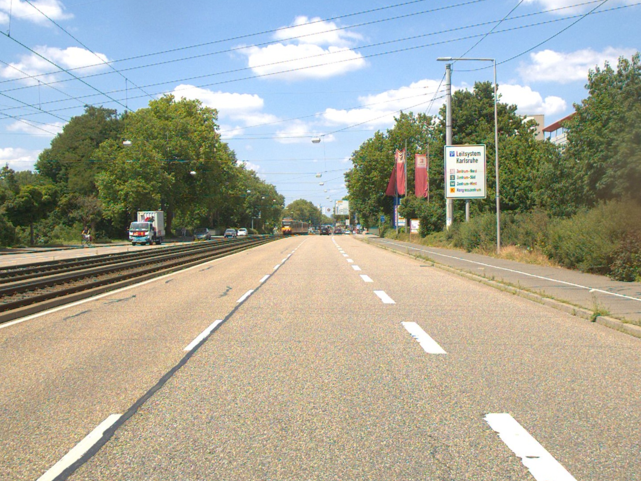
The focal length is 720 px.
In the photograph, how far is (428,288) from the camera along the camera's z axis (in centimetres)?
1750

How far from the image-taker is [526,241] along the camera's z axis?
97.0ft

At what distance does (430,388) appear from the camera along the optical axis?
22.5 ft

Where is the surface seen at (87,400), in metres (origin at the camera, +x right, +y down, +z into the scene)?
(-2.00, 1.31, 6.25)

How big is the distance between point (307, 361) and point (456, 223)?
39.1 meters

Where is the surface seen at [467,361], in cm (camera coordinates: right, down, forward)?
(166, 131, 814)

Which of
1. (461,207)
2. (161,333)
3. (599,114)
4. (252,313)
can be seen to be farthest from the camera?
(461,207)

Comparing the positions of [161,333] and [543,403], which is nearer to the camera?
[543,403]

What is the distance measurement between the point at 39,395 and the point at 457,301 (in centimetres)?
979

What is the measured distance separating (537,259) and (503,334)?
55.5ft

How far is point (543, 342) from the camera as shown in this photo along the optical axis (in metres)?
9.44

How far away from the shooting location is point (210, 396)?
6.48 metres

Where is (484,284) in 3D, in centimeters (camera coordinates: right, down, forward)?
(434, 110, 1894)

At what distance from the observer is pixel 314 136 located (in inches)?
2190

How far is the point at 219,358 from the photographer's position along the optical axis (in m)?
8.24

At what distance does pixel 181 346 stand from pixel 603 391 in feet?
16.1

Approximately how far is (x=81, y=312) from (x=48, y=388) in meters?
6.07

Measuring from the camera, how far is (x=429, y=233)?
2049 inches

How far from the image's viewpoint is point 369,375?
24.0ft

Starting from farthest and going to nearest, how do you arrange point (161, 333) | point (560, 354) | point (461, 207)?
point (461, 207) > point (161, 333) > point (560, 354)

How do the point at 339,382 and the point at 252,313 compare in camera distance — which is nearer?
the point at 339,382

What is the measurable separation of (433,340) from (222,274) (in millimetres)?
13521
